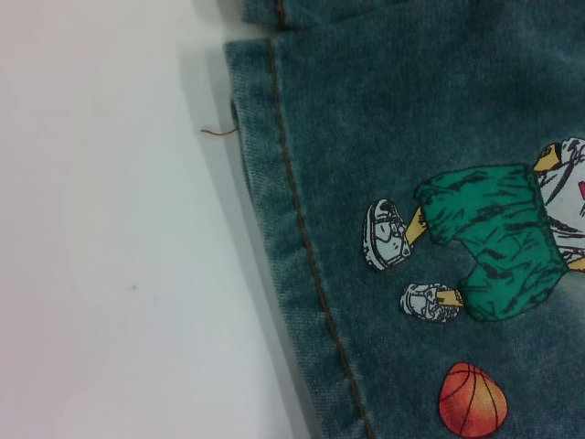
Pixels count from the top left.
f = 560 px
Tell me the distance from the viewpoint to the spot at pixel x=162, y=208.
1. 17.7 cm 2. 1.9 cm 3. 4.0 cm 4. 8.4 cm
1.
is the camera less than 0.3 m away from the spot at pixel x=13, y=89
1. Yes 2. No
1.
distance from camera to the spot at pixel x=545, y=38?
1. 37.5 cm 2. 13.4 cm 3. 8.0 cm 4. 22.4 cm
4.
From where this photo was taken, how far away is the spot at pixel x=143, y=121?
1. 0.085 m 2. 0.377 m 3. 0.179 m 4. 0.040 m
3.
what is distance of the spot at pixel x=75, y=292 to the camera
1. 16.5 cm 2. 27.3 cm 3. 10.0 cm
1.
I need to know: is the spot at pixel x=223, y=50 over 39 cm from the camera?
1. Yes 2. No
2.
